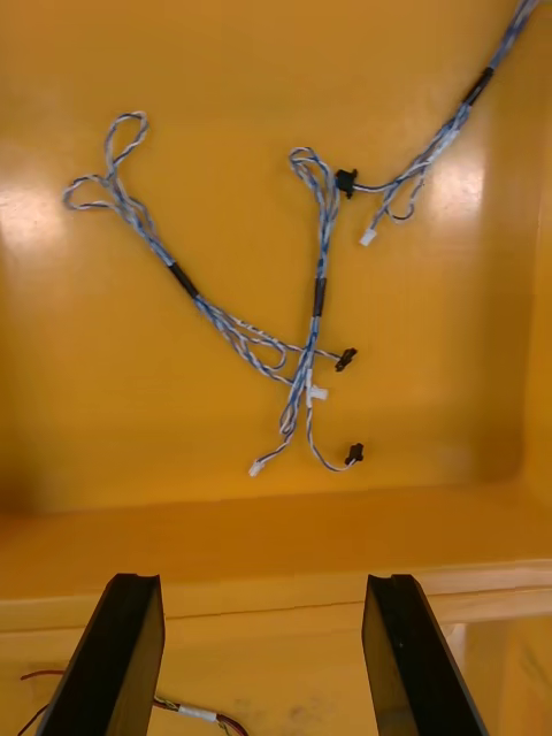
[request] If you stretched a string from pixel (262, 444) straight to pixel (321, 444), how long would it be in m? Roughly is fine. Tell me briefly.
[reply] Straight line: 0.03 meters.
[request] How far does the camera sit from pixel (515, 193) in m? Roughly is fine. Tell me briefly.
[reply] It's 0.23 meters away.
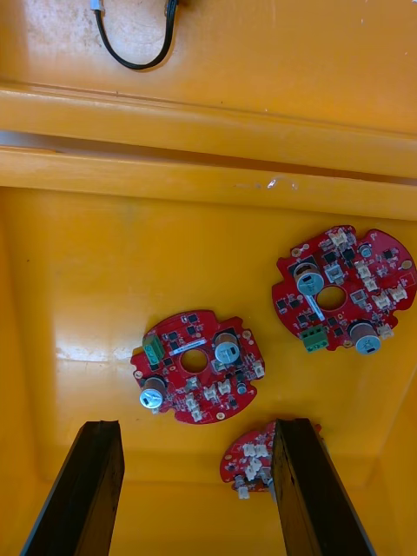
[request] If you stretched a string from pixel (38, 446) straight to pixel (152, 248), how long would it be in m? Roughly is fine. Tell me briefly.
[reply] Straight line: 0.20 meters.
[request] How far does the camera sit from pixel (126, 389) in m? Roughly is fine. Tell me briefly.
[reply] It's 0.26 meters away.
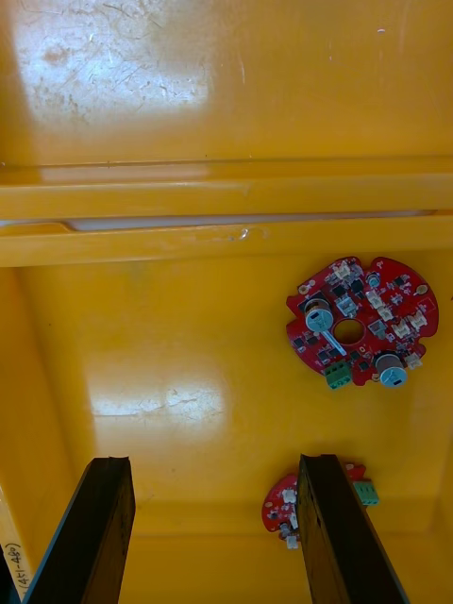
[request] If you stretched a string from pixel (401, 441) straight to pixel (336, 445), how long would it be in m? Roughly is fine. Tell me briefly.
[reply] Straight line: 0.05 meters.
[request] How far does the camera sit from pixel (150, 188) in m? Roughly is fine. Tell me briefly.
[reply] It's 0.16 meters away.
